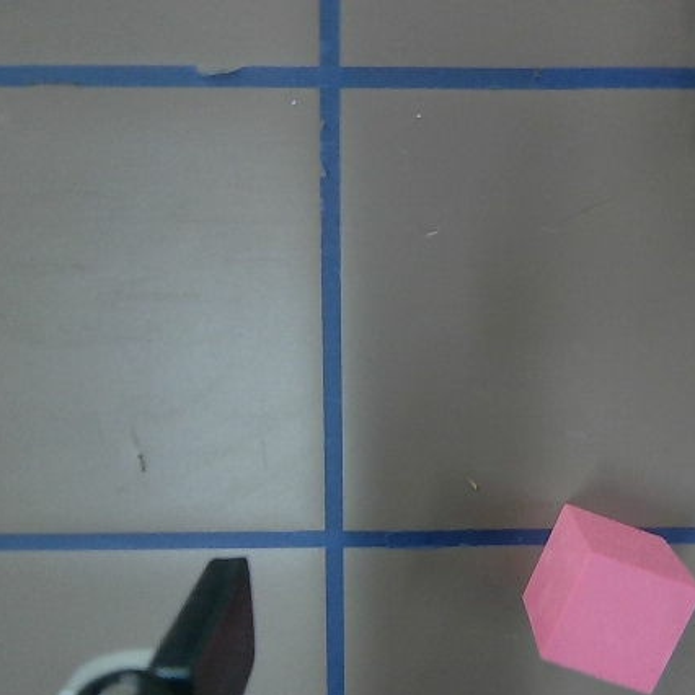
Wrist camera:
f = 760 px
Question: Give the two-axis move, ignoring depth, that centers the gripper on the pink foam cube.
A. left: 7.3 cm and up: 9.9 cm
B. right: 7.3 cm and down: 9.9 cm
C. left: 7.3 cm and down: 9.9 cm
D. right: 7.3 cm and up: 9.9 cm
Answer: B.

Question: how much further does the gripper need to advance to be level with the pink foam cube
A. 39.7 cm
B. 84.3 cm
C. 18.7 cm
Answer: C.

